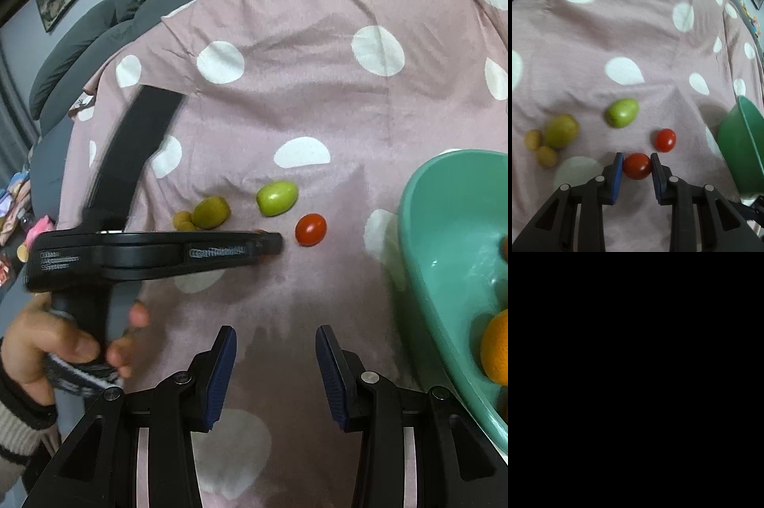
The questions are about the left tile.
The point at x=201, y=78 is more remote from the camera than the point at x=442, y=283 by 135 mm.
Taking depth into account, the green bowl at x=437, y=234 and the point at x=291, y=111 are 228 mm apart.
The estimated depth of the green bowl at x=437, y=234 from the camera is 139 mm.
The point at x=291, y=111 sits 270 mm from the camera.
The estimated distance from the point at x=201, y=78 to the point at x=428, y=335 is 363 mm.
How much farther the point at x=234, y=452 is than the point at x=428, y=335 from the camera: 35 mm.
The Euclidean distance from the point at x=458, y=309 to the point at x=442, y=283 measures 23 mm.
From the lens, the point at x=458, y=309 is about 119 mm away.
